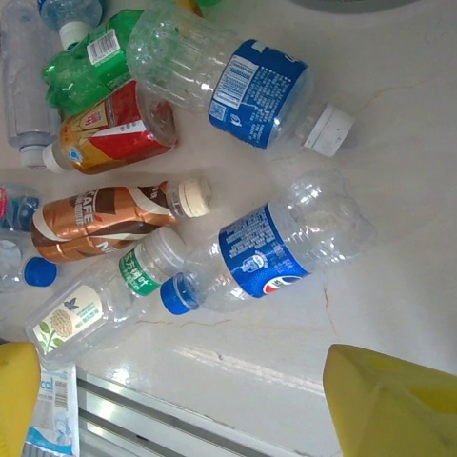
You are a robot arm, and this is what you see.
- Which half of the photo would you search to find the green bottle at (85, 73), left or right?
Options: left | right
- left
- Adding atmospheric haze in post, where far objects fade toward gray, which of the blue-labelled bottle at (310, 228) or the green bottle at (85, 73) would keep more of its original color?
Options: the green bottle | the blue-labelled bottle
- the blue-labelled bottle
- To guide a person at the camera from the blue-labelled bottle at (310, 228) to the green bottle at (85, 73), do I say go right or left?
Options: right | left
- left
